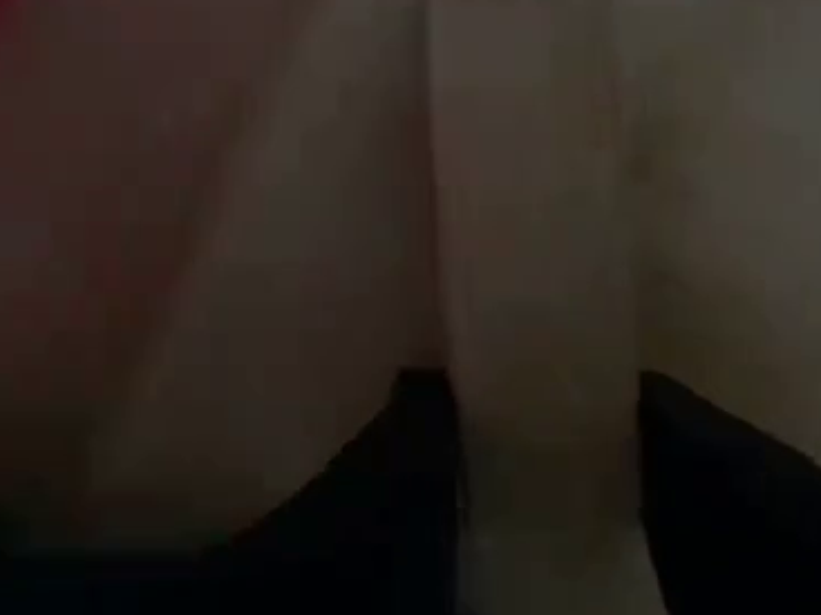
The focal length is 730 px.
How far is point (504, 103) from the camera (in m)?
0.097
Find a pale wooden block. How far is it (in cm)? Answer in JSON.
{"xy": [533, 311], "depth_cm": 9.8}
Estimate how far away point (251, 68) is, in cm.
10.3
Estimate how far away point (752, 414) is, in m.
0.114
